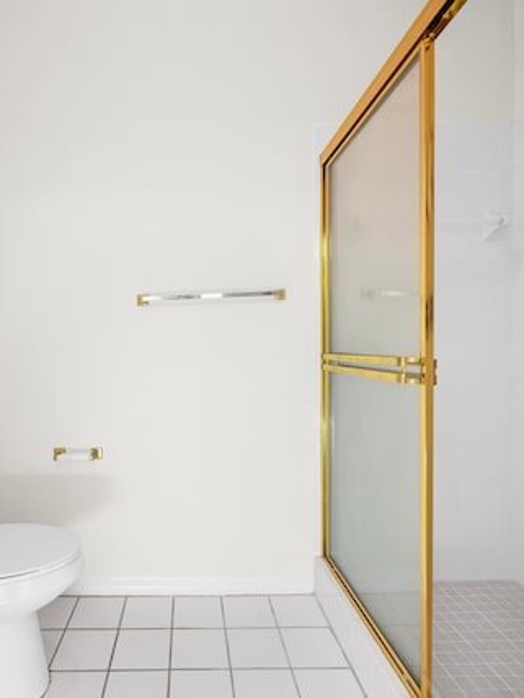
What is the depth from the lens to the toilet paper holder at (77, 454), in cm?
187.4
